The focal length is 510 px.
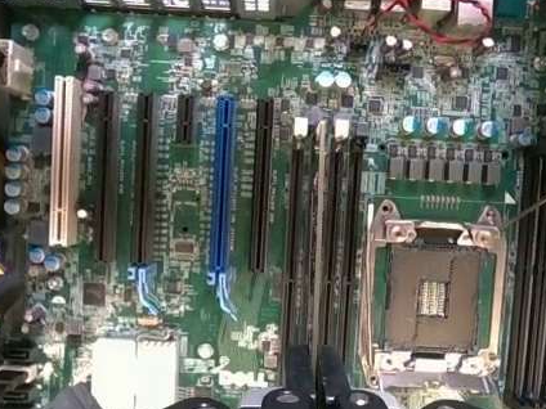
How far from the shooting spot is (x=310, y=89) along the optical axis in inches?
10.53

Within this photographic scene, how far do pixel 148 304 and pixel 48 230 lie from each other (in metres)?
0.065

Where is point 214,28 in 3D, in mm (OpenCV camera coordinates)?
(-31, -91, 265)

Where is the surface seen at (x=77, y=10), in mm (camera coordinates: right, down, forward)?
(-101, -101, 263)

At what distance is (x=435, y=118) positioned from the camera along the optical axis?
0.858 ft

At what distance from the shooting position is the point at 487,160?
27.1 centimetres

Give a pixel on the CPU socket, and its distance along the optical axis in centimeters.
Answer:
[434,290], 27.2 centimeters

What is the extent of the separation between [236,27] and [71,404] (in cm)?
19.7

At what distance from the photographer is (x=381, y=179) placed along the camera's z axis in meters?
0.270

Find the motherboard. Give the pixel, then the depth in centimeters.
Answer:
(180, 225), 26.9 centimeters

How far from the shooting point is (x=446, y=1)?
23.8cm

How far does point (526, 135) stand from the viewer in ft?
0.866

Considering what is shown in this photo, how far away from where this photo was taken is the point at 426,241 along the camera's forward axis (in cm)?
27.0

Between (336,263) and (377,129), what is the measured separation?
0.074 m

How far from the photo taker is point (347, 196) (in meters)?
0.268

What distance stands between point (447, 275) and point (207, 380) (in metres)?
0.141
